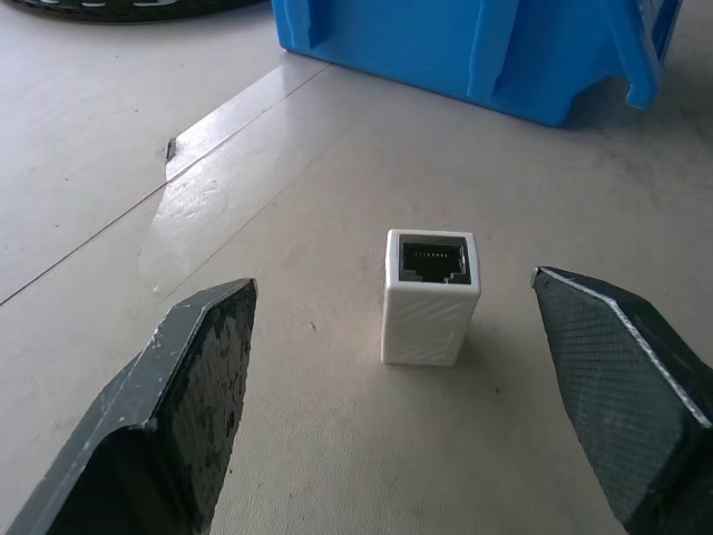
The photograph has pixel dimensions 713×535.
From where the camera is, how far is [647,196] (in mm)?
165

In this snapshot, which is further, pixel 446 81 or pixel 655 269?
pixel 446 81

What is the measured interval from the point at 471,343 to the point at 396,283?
4.2 centimetres

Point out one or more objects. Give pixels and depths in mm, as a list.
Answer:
- white coupler (431,294): 99 mm

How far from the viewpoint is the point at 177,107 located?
224 mm

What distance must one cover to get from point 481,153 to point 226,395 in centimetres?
15.4

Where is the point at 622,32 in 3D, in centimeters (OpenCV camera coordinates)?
(9.5, -8.5, 15.6)

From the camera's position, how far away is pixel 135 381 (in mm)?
61

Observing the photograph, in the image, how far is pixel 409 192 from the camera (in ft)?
0.58

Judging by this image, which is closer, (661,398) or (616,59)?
(661,398)

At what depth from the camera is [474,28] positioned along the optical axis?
0.605ft

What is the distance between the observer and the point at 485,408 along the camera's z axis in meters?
0.12

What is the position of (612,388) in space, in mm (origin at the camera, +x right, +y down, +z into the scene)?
(42, 20, 72)

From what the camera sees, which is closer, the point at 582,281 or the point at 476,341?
the point at 582,281

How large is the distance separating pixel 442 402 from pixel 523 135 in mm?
134

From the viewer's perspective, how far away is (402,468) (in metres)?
0.11

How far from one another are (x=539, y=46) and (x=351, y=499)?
0.18 meters

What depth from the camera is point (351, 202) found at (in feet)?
0.57
